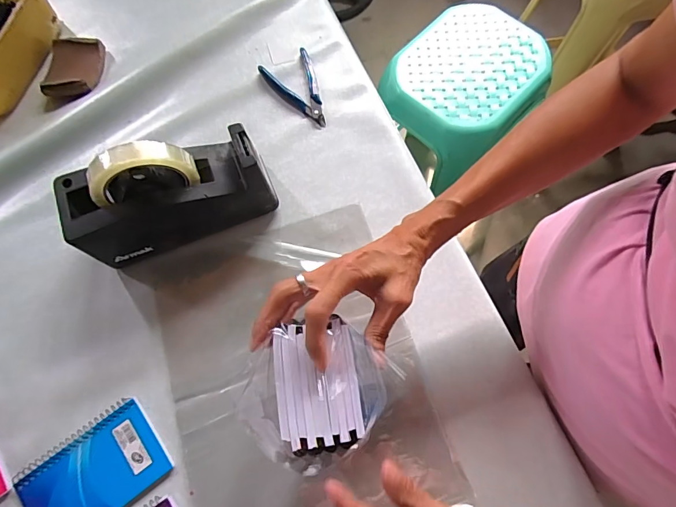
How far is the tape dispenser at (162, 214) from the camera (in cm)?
43.0
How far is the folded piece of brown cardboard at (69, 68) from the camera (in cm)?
54.4
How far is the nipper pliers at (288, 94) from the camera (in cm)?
53.2
